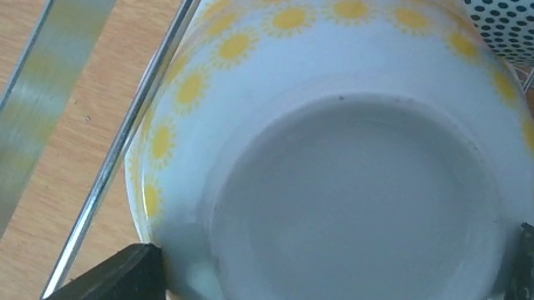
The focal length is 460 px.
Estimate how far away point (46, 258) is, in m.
0.204
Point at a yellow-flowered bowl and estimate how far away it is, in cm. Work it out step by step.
Pixel: (336, 168)
Opposite edges: (160, 88), (508, 258)
Span in pixels = sqrt((508 - 160)**2 + (258 - 88)**2) = 387 px
Real span ~ 7.9 cm
Distance from the camera = focal length * real span / span in pixels = 460 * 7.9 / 387 = 9.4 cm
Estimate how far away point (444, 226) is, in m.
0.088
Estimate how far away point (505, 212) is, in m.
0.091
